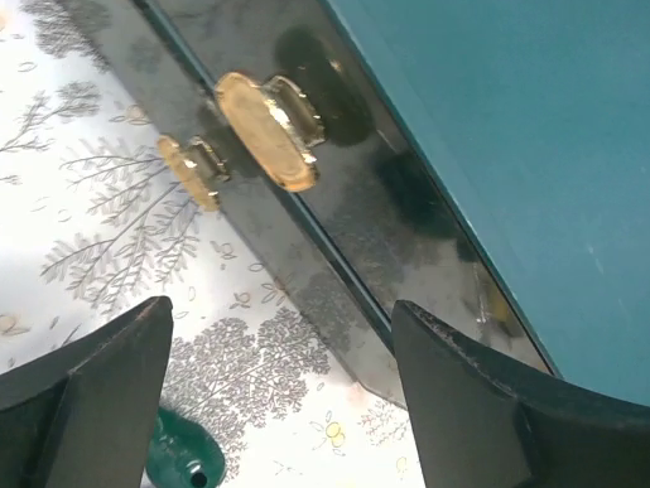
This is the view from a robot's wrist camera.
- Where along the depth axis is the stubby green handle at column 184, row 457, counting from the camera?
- 222mm
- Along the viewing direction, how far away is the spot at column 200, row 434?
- 231mm
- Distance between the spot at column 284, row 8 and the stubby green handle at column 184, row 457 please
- 195mm
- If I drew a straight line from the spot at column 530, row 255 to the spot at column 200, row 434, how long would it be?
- 170mm
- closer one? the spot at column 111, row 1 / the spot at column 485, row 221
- the spot at column 485, row 221
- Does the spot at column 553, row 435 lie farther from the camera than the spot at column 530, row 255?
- no
